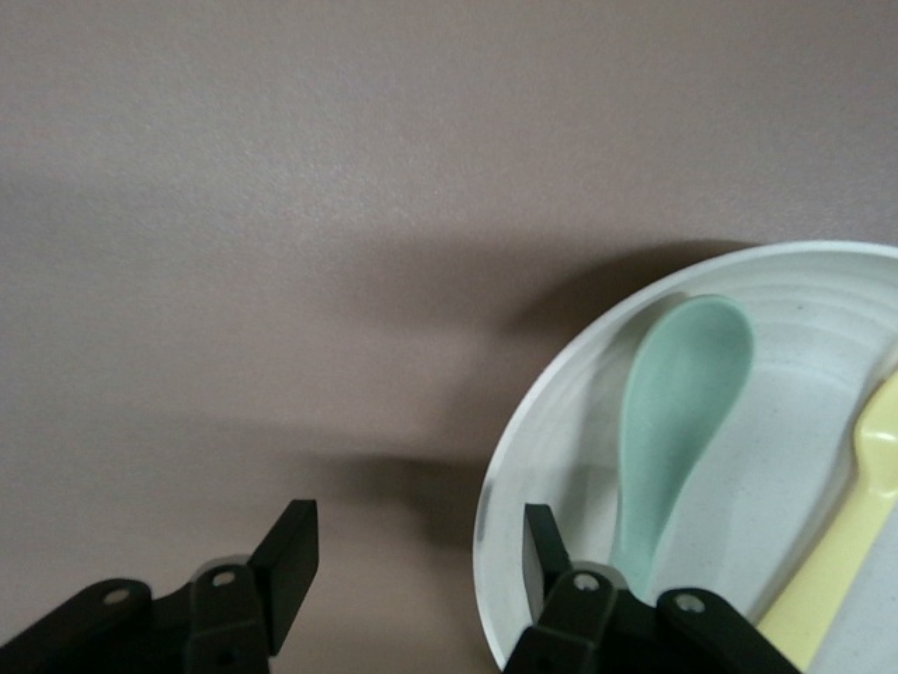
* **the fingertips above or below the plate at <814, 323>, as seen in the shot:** below
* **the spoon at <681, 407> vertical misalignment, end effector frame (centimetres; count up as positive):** +4.0
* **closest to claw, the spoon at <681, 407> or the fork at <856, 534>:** spoon
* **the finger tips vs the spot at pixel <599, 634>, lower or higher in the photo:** higher
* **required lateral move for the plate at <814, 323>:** right
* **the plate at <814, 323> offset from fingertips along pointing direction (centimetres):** 2.3
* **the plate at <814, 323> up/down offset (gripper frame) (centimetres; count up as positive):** +6.7
